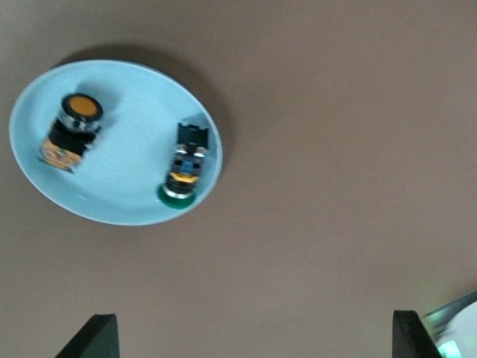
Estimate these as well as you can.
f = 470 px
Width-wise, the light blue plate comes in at 187 millimetres.
